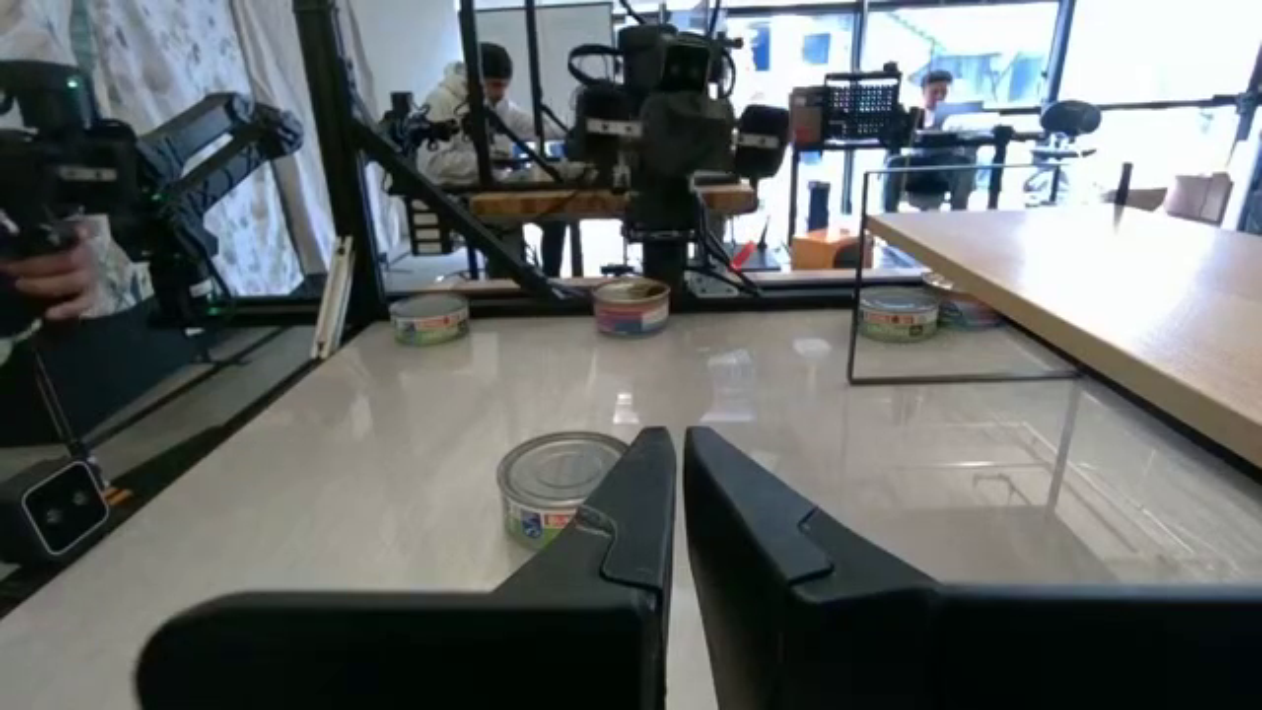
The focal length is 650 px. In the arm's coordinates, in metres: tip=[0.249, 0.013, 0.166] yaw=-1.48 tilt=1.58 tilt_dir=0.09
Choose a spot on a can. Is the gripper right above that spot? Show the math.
Can: pixel (555, 470)
Where the gripper would land: below the image
Offset right in the image ≈ -0.062 m
Offset up in the image ≈ 0.247 m
Image right, in the arm's axes = (cos(yaw), sin(yaw)) = (cos(-1.48), sin(-1.48)) = (0.091, -0.996)
Image up, in the arm's axes = (-sin(yaw), cos(yaw)) = (0.996, 0.091)
Move = offset right * image right + offset up * image up = -0.062 * (0.091, -0.996) + 0.247 * (0.996, 0.091) = (0.240, 0.084) m
New position = tip + move = (0.249, 0.013) + (0.240, 0.084) = (0.489, 0.097) m
Distance to move = sqrt(0.240^2 + 0.084^2) = 0.254 m
Lined up (within 0.02 m)? 0.254 >= 0.02, so no
